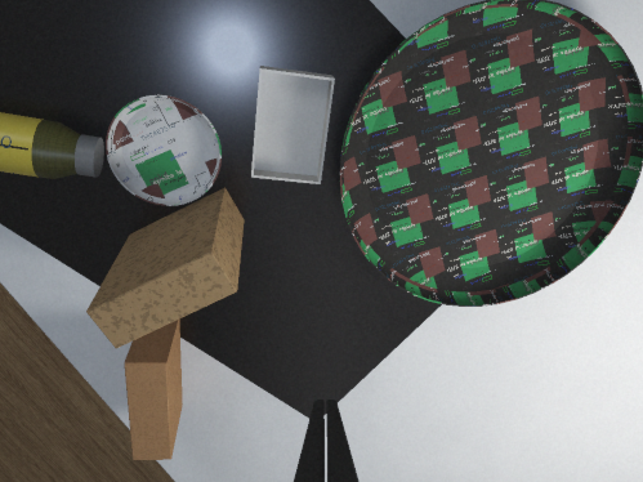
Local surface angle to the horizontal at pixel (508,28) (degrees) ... 24
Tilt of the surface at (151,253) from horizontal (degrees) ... 90
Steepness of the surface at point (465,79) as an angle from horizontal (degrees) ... 0
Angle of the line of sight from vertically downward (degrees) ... 24
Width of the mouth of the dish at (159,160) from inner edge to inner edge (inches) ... 3.3
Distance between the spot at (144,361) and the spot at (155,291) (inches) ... 4.5
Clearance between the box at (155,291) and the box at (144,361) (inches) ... 2.0
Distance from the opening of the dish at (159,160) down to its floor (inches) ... 0.4
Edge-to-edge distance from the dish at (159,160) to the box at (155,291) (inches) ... 0.2
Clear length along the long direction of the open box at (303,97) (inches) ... 3.1
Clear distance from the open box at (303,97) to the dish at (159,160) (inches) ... 0.9
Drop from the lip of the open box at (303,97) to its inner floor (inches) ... 0.7
